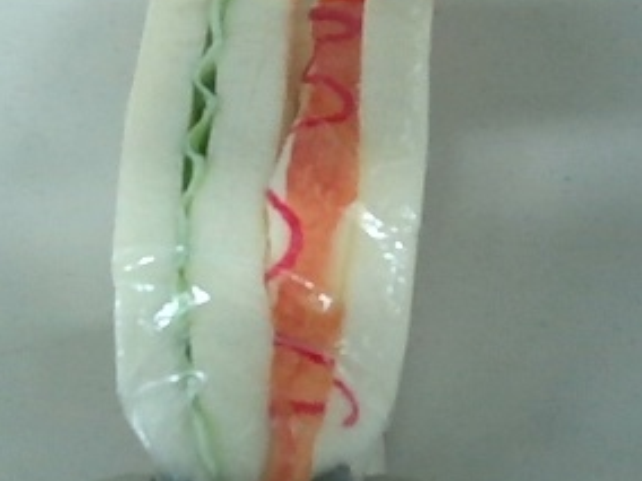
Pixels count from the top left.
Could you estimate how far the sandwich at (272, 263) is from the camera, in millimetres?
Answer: 125 millimetres
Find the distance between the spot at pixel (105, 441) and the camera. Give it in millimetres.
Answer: 226 millimetres
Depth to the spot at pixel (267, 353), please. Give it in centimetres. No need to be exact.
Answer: 12 centimetres
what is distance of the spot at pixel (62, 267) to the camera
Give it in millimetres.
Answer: 208 millimetres
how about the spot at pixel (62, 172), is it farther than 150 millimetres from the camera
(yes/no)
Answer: Yes
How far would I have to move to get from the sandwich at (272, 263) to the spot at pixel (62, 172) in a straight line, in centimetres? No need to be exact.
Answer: 9 centimetres
